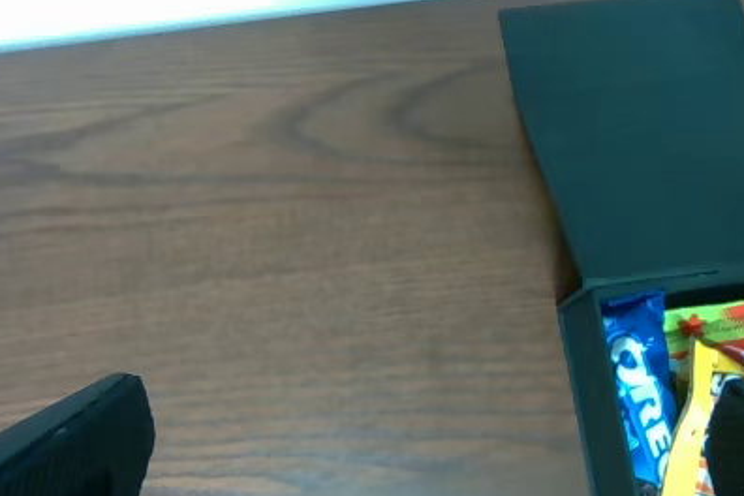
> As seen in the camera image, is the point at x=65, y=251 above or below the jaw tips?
Above
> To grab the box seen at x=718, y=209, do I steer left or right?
Right
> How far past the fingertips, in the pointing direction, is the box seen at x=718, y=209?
About 10.4 in
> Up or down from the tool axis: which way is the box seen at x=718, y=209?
Down
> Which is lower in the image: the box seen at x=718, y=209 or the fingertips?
The fingertips
